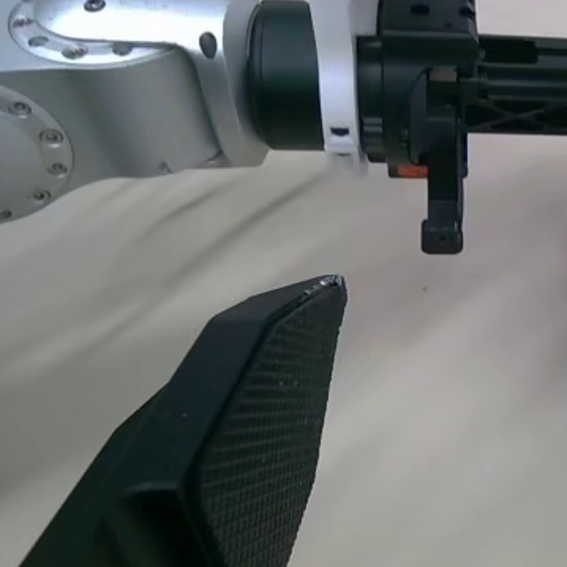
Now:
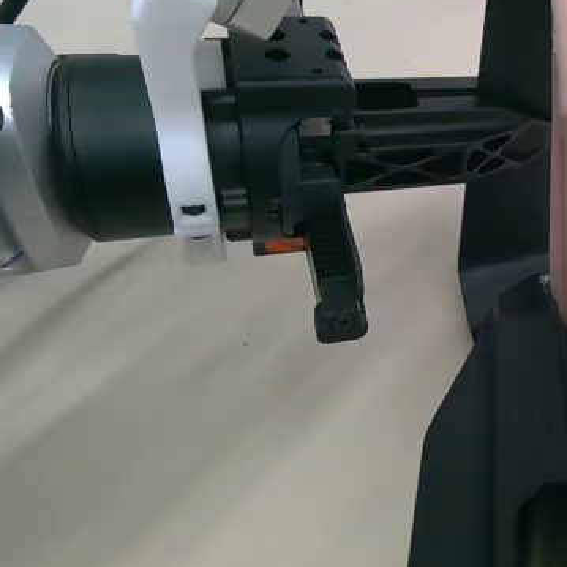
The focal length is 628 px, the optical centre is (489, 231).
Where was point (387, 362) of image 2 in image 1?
[505, 297]
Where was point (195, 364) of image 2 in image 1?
[341, 276]
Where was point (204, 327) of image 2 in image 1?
[352, 248]
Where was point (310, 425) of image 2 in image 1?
[429, 340]
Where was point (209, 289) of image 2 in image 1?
[360, 217]
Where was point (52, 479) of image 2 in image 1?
hidden
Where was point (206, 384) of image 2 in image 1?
[347, 294]
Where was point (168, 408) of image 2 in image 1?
hidden
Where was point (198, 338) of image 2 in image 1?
[346, 256]
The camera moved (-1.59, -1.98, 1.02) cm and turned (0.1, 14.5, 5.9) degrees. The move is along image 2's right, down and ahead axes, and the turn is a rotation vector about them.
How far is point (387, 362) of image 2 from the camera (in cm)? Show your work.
In image 1: (505, 297)
Lens distortion: small
With the camera's turn undone = (505, 297) rotated by (-0.1, -14.5, -5.9) degrees = (351, 306)
Shift in y = 306 - 362 = -56 px
Pixels from centre = 306 - 231 = 75 px
Depth = (focal length * move down - pixels from centre * move ahead) / shift = (628 * (-1.98) - 75 * 1.02) / (-56) = (-1243.44 - 76.5) / (-56) = -1319.94 / (-56) = 23.6 cm
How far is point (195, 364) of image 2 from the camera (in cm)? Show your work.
In image 1: (341, 276)
Lens distortion: small
With the camera's turn undone = (341, 276) rotated by (-0.1, -14.5, -5.9) degrees = (165, 307)
Shift in y = 307 - 364 = -57 px
Pixels from centre = 307 - 231 = 76 px
Depth = (focal length * move down - pixels from centre * move ahead) / shift = (628 * (-1.98) - 76 * 1.02) / (-57) = (-1243.44 - 77.52) / (-57) = -1320.96 / (-57) = 23.2 cm
